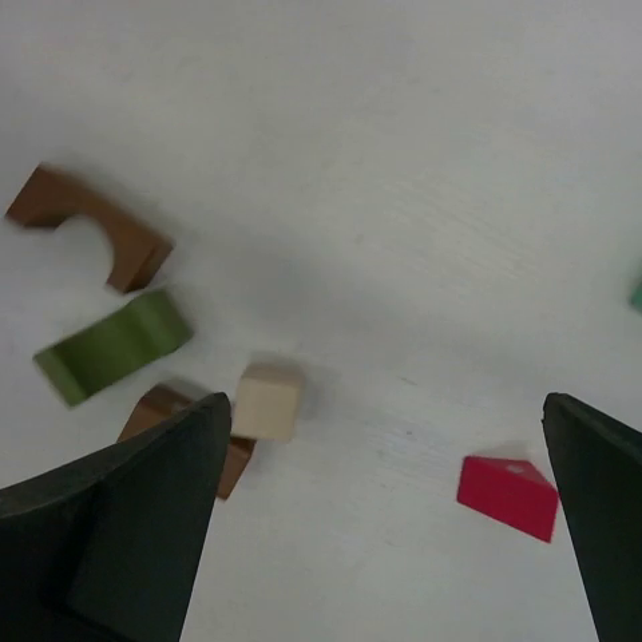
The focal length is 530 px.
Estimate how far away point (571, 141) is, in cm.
28.0
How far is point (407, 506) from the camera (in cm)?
30.4
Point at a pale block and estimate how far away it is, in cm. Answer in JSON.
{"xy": [270, 388], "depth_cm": 25.2}
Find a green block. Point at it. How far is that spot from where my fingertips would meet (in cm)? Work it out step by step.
Where the fingertips would meet: at (391, 392), depth ~ 14.9 cm
Green block: at (146, 331), depth ~ 25.3 cm
Ahead = object depth - fingertip depth = 25.3 - 14.9 = 10.4 cm
Right of the fingertips ~ -11.9 cm
Down from the fingertips ~ -1.7 cm
Total distance = sqrt(ahead**2 + right**2 + down**2) = sqrt(10.4**2 + (-11.9)**2 + (-1.7)**2) = 15.9 cm
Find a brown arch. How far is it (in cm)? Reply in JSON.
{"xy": [54, 197], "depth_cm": 22.4}
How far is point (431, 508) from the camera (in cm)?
30.7
